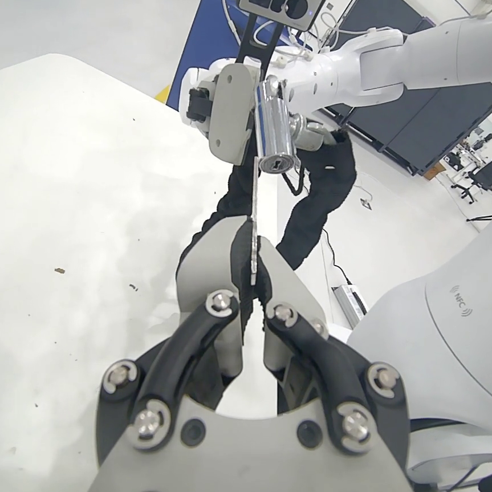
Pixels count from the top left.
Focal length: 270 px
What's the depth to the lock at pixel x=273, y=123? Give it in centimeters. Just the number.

13.4

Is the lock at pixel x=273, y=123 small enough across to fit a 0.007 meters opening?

no

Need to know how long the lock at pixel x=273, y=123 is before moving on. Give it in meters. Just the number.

0.053

